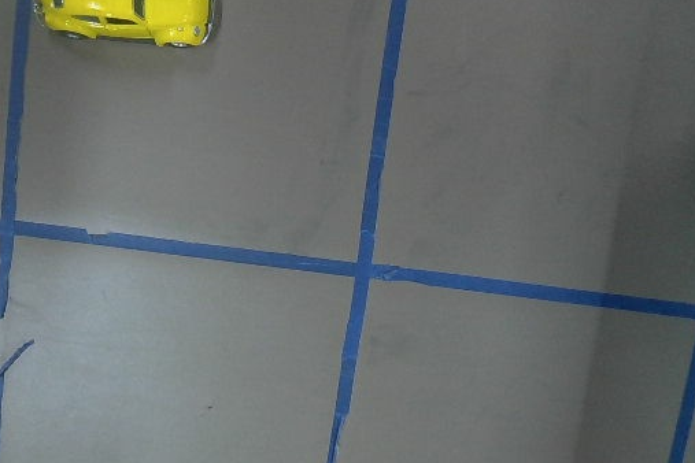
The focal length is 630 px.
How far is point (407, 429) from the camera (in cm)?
44.8
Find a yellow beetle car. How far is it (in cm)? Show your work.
Location: (128, 4)
Endpoints: (34, 8), (215, 8)
Apparent span = 215 − 34 = 181 px
Physical span ≈ 11.7 cm
Depth = focal length × physical span ÷ apparent span = 630 × 11.7 ÷ 181 = 40.7 cm
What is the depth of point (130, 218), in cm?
43.2
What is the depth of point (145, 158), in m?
0.427
